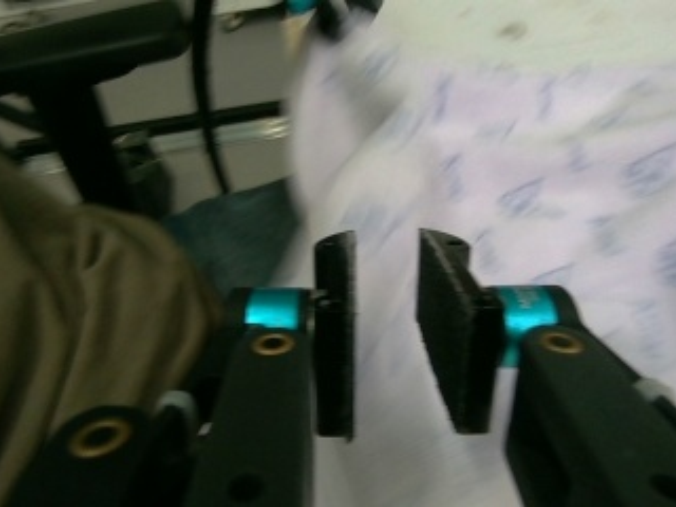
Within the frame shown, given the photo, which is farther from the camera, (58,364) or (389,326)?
(58,364)

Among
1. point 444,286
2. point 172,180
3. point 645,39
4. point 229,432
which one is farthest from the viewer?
point 172,180

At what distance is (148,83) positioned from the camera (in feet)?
5.083

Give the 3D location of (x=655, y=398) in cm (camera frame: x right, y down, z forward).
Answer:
(4.4, 2.0, 6.3)

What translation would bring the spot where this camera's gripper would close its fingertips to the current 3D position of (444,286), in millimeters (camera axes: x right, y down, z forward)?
(12, 0, -23)

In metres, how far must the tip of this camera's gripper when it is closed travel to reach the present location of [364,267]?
0.114

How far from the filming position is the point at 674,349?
18.3cm

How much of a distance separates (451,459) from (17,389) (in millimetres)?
202

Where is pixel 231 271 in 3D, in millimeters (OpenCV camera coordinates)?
(-84, 14, 364)

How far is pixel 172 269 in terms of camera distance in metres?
0.327

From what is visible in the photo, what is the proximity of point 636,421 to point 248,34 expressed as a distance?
1.960 meters

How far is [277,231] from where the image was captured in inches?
14.95

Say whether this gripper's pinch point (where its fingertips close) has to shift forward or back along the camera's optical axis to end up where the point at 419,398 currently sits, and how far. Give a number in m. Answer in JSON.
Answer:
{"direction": "forward", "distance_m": 0.070}

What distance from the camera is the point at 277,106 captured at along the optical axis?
1.427m

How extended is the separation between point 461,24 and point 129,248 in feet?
1.053

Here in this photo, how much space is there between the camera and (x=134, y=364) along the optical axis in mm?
257

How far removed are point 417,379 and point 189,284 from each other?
0.666 feet

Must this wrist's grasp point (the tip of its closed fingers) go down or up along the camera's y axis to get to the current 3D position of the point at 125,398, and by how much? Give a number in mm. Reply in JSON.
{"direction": "down", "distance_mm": 71}

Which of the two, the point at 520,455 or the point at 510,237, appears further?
the point at 510,237

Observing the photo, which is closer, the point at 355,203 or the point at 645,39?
the point at 355,203

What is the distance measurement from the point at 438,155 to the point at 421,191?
3.3 cm

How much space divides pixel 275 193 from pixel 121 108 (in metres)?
1.310

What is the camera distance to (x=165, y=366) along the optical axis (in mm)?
275

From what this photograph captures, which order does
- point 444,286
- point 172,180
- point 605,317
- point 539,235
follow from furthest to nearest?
point 172,180 → point 539,235 → point 605,317 → point 444,286

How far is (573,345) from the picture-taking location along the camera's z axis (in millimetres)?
69

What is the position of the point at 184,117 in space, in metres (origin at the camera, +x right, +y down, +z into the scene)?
(-0.464, -0.414, 1.391)

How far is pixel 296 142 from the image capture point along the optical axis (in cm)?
32.4
